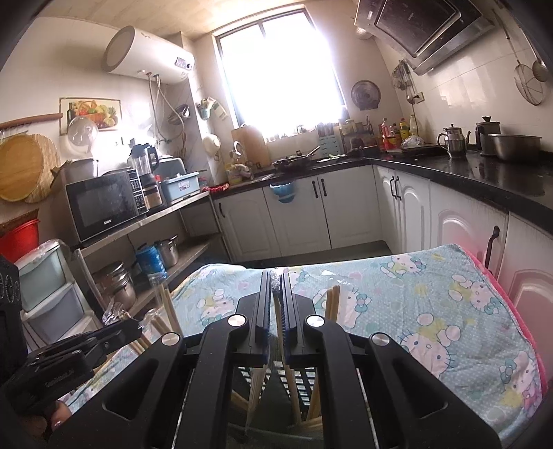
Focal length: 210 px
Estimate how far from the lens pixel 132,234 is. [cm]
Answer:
Roughly 124.6 centimeters.
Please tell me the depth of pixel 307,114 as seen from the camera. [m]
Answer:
Roughly 1.885 meters.
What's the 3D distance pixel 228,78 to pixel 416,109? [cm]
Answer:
Roughly 194.4 centimeters.
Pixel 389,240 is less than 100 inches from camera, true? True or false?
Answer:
True.
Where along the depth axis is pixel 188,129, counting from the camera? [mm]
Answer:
Roughly 1751 millimeters.
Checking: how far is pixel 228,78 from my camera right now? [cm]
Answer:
Roughly 191.7 centimeters.
